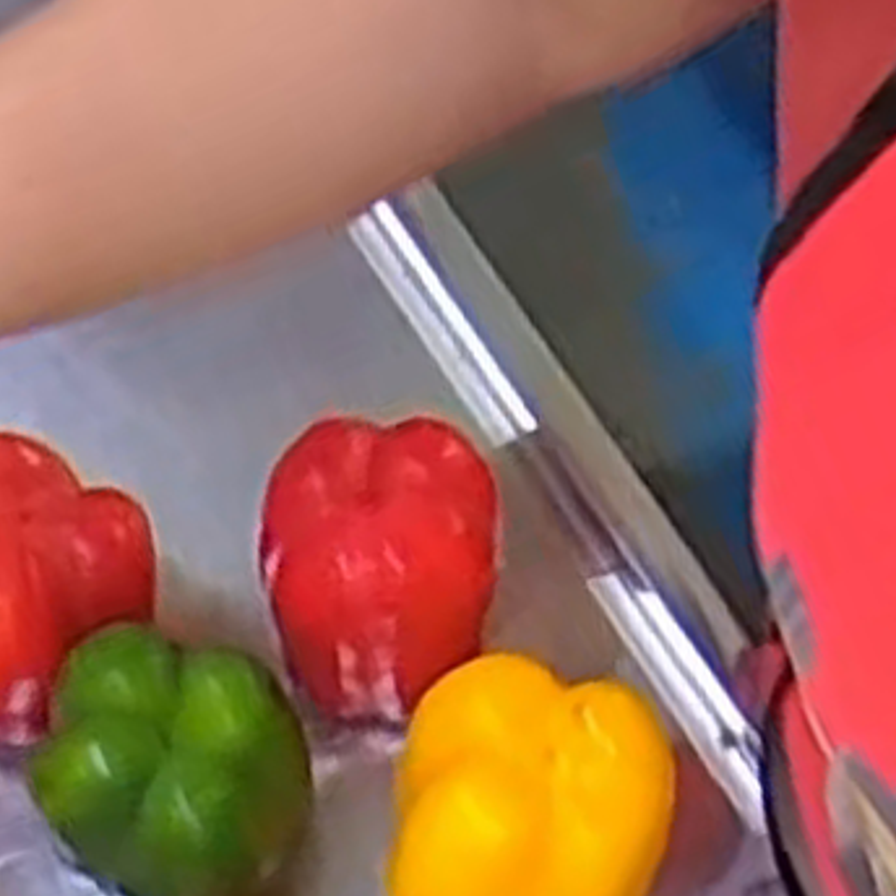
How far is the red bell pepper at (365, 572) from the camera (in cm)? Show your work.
Edge pixels: (369, 419), (369, 728)
Actual span ≈ 9.4 cm
Span in pixels = 728 − 419 = 309 px
Focal length ≈ 1890 px
Distance = focal length × actual span ÷ span in pixels = 1890 × 9.4 ÷ 309 = 57.5 cm
